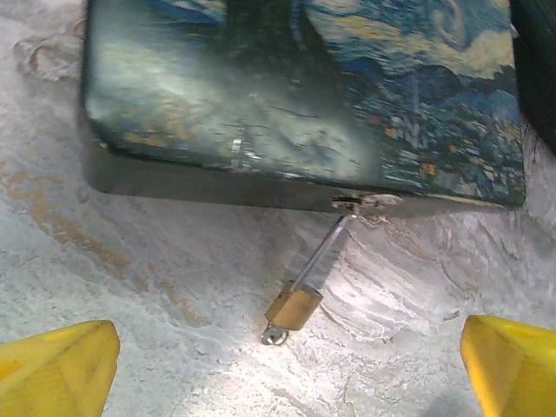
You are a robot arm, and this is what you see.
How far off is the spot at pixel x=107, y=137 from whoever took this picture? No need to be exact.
About 0.09 m.

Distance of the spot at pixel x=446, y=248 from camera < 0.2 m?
No.

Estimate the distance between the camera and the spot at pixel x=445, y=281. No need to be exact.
About 0.30 m.

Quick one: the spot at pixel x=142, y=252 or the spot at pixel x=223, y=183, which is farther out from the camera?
The spot at pixel x=142, y=252.

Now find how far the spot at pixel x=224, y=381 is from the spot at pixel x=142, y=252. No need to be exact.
About 0.09 m.

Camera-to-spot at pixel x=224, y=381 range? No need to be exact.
About 0.19 m.

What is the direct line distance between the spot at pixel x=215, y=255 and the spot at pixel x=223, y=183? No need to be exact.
About 0.07 m.

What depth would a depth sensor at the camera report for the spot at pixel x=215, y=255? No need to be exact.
About 0.19 m.

